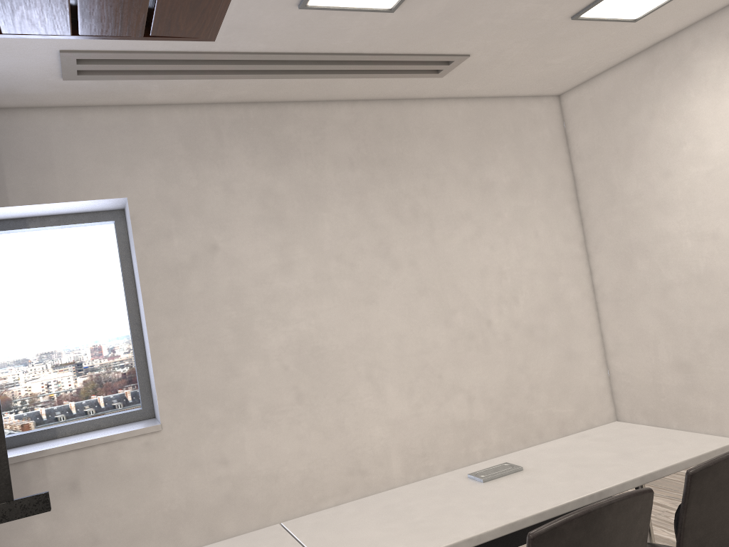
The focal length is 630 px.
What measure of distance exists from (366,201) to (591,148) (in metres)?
1.99

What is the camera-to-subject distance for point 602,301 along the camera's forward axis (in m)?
5.27

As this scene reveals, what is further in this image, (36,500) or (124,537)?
(124,537)

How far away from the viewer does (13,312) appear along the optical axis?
4005mm

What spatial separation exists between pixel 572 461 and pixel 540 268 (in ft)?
10.0

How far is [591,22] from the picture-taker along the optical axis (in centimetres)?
388

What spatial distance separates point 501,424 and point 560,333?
3.01 ft

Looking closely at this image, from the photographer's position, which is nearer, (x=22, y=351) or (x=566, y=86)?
(x=22, y=351)

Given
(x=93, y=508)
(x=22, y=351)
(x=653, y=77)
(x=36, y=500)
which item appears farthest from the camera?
(x=653, y=77)

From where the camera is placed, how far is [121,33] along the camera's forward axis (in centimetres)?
208

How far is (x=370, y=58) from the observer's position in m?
3.85

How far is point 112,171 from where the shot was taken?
3925 millimetres

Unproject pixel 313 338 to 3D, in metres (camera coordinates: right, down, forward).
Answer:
(-0.35, 0.44, 4.33)

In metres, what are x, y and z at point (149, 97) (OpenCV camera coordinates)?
(-1.34, -1.10, 3.92)

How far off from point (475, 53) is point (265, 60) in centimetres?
138

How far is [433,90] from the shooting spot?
4701 millimetres

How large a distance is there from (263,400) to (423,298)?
1.39 meters

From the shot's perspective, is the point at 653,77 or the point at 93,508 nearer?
the point at 93,508

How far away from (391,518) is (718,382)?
11.1 ft

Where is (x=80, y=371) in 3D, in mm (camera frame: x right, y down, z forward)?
(-1853, 638, 4124)

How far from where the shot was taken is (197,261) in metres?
4.07

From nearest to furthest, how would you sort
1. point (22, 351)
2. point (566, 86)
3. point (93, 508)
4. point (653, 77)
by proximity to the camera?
point (93, 508) < point (22, 351) < point (653, 77) < point (566, 86)

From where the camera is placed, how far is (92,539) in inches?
145
